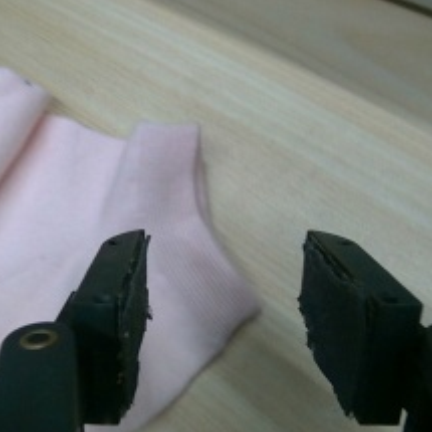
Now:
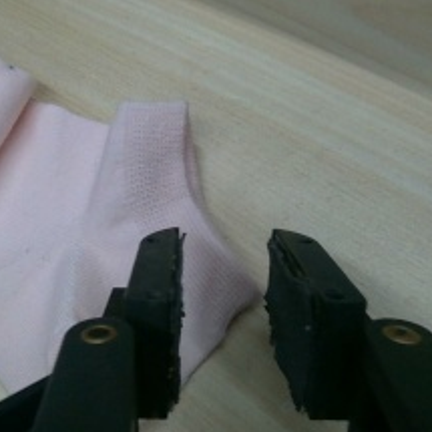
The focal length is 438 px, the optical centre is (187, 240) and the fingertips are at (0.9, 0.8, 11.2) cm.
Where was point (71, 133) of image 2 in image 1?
[83, 147]
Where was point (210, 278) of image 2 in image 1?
[212, 288]
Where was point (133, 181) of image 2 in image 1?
[146, 198]
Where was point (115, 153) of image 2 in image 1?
[129, 171]
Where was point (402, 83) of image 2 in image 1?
[389, 109]
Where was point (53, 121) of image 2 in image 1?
[66, 134]
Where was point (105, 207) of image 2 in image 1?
[117, 220]
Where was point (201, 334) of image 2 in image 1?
[202, 343]
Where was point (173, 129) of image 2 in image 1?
[186, 151]
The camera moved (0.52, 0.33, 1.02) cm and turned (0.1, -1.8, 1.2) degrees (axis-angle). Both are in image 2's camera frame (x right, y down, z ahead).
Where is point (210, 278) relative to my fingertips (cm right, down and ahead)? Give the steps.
Match in image 1: (212, 288)
Lens distortion: small
Corrected for the turn = (212, 288) rotated by (-0.1, 1.8, -1.2) degrees = (227, 288)
Shift in x = 227 - 210 = 17 px
Pixels from centre = 227 - 187 = 40 px
Depth = (focal length × move right - pixels from centre × move ahead) / shift = (438 × 0.52 - 40 × 1.02) / 17 = (227.76 - 40.8) / 17 = 186.96 / 17 = 11.0 cm
Right of the camera = (x - centre x) × depth / focal length = (210 - 187) × 11.0 / 438 = 0.6 cm
Down from the camera = (y - centre y) × depth / focal length = (278 - 240) × 11.0 / 438 = 1.0 cm
From the fingertips = (right, down, depth) - fingertips = (0.6, 1.0, 11.0) - (0.9, 0.8, 11.2) = (-0.3, 0.2, -0.2) cm
Between the fingers? yes
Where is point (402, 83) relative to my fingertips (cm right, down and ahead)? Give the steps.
Match in image 1: (389, 109)
Lens distortion: small
Corrected for the turn = (389, 109) rotated by (-0.1, 1.8, -1.2) degrees = (403, 103)
Shift in y = 103 - 83 = 20 px
Pixels from centre = 103 - 240 = -137 px
Depth = (focal length × move down - pixels from centre × move ahead) / shift = (438 × 0.33 - (-137) × 1.02) / 20 = (144.54 - (-139.74)) / 20 = 284.28 / 20 = 14.2 cm
Right of the camera = (x - centre x) × depth / focal length = (402 - 187) × 14.2 / 438 = 7.0 cm
Down from the camera = (y - centre y) × depth / focal length = (83 - 240) × 14.2 / 438 = -5.1 cm
From the fingertips = (right, down, depth) - fingertips = (7.0, -5.1, 14.2) - (0.9, 0.8, 11.2) = (6.1, -5.9, 3.0) cm
Between the fingers? no
